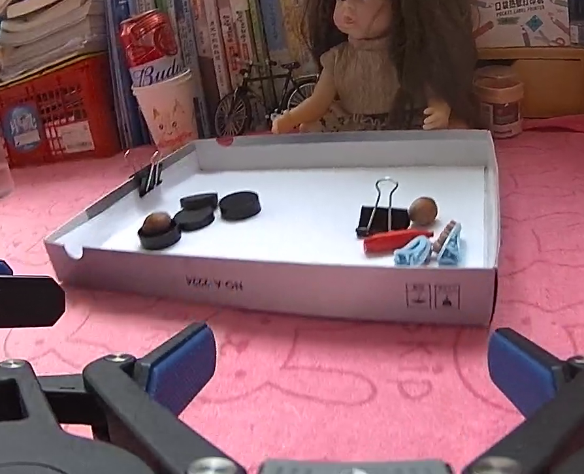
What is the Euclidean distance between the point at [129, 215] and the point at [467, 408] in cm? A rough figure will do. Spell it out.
thirty-three centimetres
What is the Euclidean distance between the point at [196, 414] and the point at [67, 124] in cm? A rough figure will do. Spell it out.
sixty-one centimetres
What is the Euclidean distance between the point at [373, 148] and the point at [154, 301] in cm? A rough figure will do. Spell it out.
twenty-five centimetres
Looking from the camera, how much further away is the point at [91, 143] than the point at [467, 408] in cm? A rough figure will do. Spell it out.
forty-nine centimetres
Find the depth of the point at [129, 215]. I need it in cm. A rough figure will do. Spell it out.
forty-two centimetres
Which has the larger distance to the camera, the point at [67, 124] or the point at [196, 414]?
the point at [67, 124]
